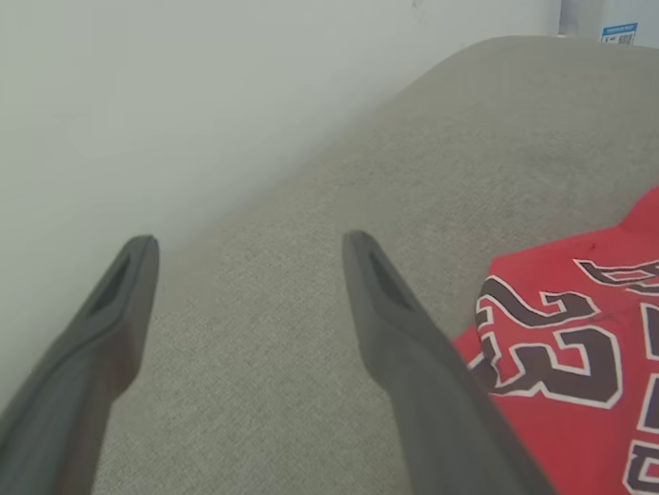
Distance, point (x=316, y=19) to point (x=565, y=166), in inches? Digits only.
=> 15.9
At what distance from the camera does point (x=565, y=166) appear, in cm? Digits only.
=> 43.7
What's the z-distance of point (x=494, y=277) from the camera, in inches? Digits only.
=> 12.4
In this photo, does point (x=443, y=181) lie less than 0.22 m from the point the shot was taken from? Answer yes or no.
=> no
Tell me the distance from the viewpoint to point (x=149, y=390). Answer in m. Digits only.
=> 0.337
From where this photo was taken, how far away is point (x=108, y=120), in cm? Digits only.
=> 50.4
